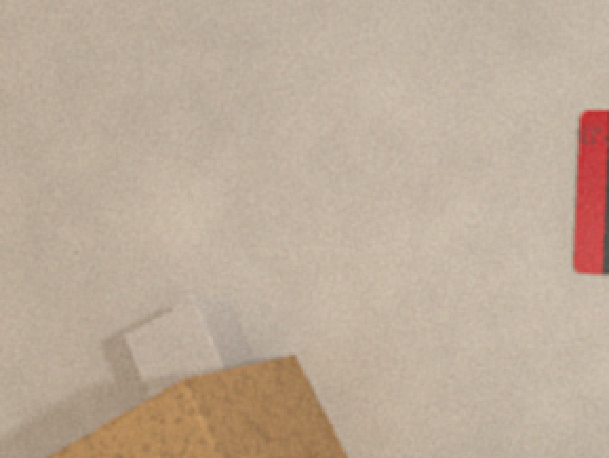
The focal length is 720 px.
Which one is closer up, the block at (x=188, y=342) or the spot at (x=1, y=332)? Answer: The block at (x=188, y=342)
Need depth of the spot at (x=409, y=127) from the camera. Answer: 25.0 centimetres
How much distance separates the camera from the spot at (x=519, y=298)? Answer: 23.2 centimetres
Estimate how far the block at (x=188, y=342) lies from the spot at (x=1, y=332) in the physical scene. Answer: 9.7 centimetres
